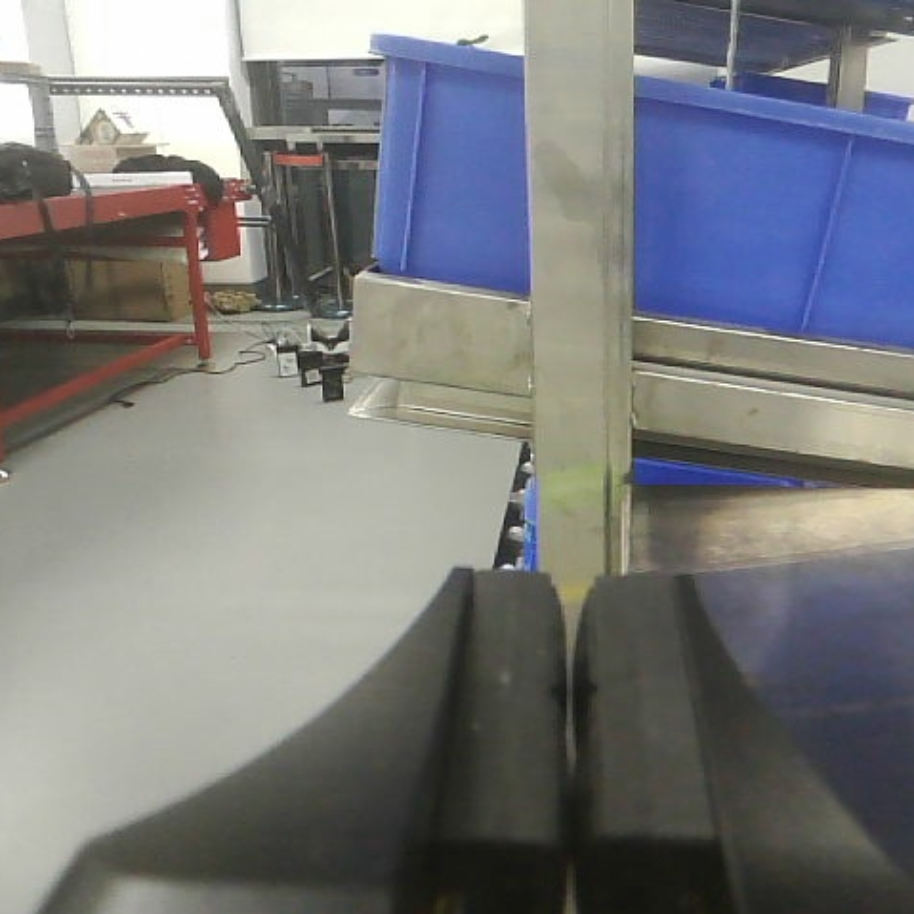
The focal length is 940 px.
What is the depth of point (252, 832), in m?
0.064
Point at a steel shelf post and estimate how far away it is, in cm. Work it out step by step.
Position in the image: (581, 287)
Edge pixels: (531, 325), (632, 325)
Size in pixels = 632 - 531 = 101 px
True size: about 6.6 cm
Distance from the camera = focal length * true size / size in pixels = 940 * 6.6 / 101 = 61.4 cm
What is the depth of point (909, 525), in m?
0.536
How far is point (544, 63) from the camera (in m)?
0.546
